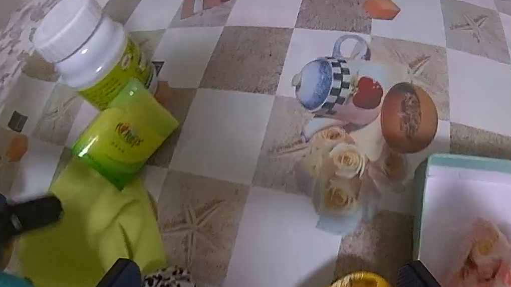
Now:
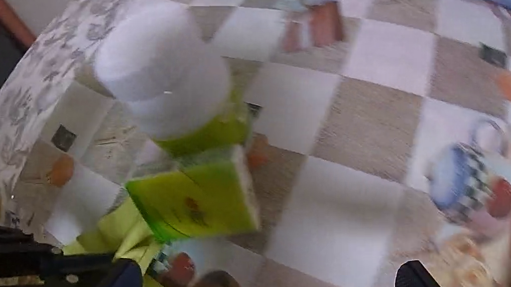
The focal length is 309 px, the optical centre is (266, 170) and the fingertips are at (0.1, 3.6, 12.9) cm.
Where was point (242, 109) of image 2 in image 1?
[149, 66]
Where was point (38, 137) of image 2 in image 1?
out of view
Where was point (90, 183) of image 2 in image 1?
[41, 151]
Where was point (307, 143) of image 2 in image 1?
[198, 80]
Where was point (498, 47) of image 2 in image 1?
out of view
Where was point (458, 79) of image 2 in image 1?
[324, 10]
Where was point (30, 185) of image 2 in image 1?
out of view
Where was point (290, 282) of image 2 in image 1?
[190, 184]
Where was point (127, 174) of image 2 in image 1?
[67, 136]
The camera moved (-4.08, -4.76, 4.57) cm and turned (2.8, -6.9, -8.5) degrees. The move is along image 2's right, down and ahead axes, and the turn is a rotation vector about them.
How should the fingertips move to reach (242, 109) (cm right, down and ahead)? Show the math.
Match in image 1: (149, 66)
Lens distortion: too large to triangulate
Depth ≈ 17.3 cm
Right of the camera = (x - centre x) · depth / focal length = (242 - 266) · 17.3 / 309 = -1.3 cm
Down from the camera = (y - centre y) · depth / focal length = (109 - 170) · 17.3 / 309 = -3.4 cm
From the fingertips = (right, down, depth) - fingertips = (-1.3, -3.4, 17.3) - (0.1, 3.6, 12.9) = (-1.4, -7.0, 4.4) cm
Between the fingers? no
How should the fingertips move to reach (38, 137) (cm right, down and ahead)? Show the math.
Match in image 1: out of view, so can't triangulate
Depth ≈ 23.7 cm
Right of the camera ≈ -21.9 cm
Down from the camera ≈ -3.2 cm
From the fingertips = (right, down, depth) - fingertips = (-21.9, -3.2, 23.7) - (0.1, 3.6, 12.9) = (-22.0, -6.8, 10.8) cm
Between the fingers? no
